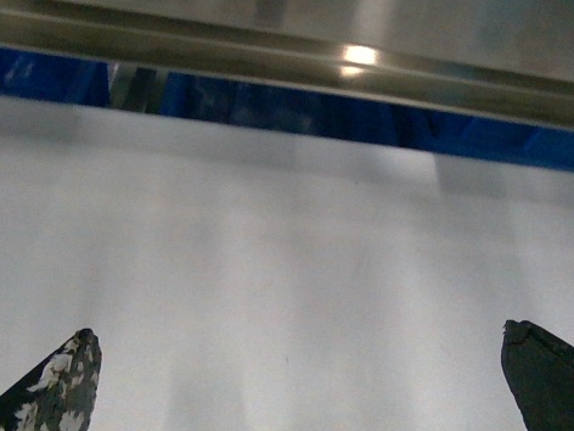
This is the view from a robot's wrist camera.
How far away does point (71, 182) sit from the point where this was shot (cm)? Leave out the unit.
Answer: 30.0
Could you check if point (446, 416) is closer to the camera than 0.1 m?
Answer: No.
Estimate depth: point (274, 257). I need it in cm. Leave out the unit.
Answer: 30.0
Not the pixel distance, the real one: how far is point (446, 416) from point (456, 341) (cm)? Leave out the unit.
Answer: 4.6
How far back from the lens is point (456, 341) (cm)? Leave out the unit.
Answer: 29.6
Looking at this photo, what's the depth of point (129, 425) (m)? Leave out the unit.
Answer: 0.234
